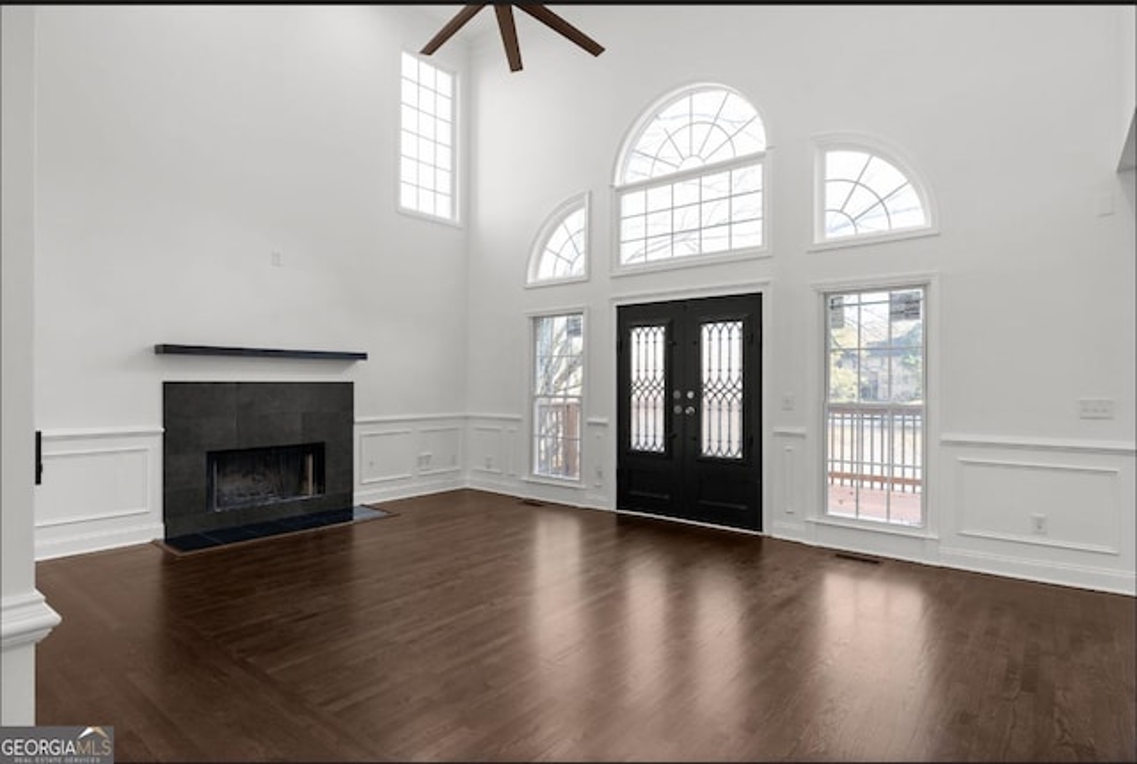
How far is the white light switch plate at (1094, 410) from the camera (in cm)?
419.1
